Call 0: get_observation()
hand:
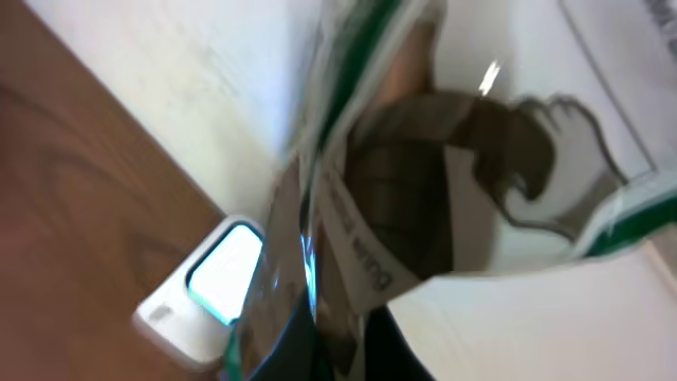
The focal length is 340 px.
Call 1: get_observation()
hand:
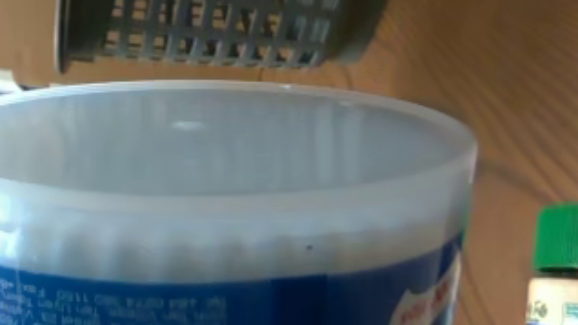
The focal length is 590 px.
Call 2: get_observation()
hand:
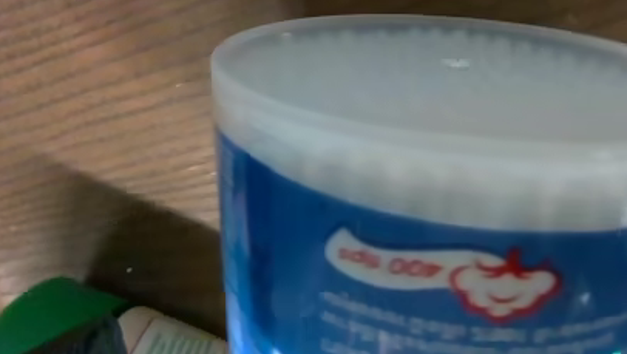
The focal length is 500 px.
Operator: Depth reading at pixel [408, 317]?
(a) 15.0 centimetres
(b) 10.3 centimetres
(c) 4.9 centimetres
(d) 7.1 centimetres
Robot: d
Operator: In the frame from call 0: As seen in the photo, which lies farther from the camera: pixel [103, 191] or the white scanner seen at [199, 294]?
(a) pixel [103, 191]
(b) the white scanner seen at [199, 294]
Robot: a
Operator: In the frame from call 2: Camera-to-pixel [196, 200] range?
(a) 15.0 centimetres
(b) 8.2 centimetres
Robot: a
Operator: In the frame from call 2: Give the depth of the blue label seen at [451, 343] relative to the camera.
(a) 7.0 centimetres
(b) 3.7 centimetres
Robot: a
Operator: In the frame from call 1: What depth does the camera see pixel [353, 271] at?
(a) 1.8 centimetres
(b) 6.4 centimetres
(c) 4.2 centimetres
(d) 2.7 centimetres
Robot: b
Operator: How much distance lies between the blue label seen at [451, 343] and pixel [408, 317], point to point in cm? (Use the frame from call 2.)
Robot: 0.7 centimetres
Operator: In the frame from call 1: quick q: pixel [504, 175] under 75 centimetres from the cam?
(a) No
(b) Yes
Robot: b
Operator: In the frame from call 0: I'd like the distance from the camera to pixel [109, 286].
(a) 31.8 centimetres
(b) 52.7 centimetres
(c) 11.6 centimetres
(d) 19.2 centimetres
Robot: a
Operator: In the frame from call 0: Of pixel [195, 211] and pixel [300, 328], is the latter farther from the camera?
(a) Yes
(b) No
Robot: b
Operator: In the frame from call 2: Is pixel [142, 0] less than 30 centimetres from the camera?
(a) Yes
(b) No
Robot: a
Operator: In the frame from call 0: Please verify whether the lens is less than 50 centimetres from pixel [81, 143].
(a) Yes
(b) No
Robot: a
